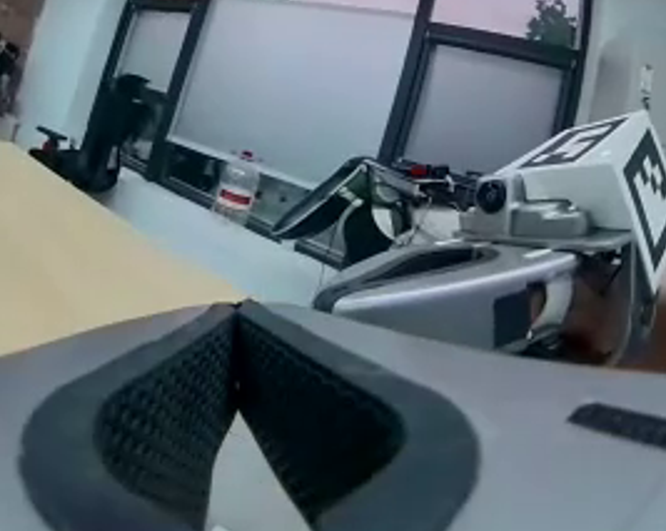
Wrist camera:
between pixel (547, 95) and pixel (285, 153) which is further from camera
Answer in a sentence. Of pixel (547, 95) and pixel (285, 153), the one farther from the camera is pixel (285, 153).
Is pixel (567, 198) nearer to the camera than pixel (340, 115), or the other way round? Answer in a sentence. In this photo, of pixel (340, 115) and pixel (567, 198), the one closer to the camera is pixel (567, 198).
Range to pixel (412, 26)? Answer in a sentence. The distance from the camera to pixel (412, 26) comes out to 2.01m.
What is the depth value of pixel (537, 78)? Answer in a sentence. By my estimate, pixel (537, 78) is 1.97m from the camera.
